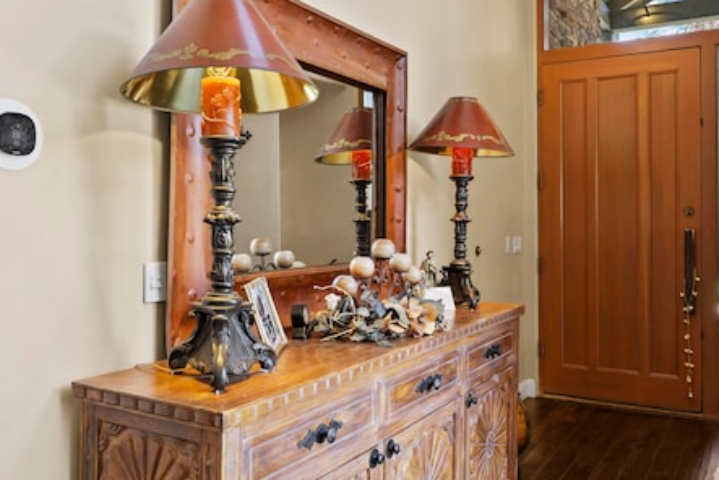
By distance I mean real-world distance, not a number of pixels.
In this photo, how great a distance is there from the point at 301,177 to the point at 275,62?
90 centimetres

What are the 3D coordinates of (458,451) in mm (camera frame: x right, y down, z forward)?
(374, 800, 2479)

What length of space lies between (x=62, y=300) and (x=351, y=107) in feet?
4.96

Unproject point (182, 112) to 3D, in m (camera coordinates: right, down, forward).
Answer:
(-0.50, -0.36, 1.87)

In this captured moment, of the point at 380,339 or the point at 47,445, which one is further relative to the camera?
the point at 380,339

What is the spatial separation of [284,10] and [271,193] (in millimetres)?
655

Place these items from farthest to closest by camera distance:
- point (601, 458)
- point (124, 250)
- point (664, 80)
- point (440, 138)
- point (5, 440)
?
point (664, 80), point (601, 458), point (440, 138), point (124, 250), point (5, 440)

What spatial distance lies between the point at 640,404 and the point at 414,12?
3113 millimetres

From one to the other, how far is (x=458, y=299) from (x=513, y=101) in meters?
2.15

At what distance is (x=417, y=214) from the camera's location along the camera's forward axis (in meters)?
3.39

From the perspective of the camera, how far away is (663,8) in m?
4.52

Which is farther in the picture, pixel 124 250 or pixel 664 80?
pixel 664 80

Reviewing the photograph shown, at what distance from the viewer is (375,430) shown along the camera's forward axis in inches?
76.7

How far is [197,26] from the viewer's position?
5.19ft

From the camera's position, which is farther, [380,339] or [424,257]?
[424,257]

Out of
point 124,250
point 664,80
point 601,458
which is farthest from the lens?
point 664,80

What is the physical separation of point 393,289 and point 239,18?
5.28ft

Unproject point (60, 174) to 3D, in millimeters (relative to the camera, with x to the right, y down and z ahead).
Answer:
(-756, -167, 1660)

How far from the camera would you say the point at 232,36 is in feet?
5.13

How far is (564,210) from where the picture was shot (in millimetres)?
4814

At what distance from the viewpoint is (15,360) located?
155 centimetres

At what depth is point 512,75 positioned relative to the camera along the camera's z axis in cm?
467

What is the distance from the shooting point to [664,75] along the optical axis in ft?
14.7
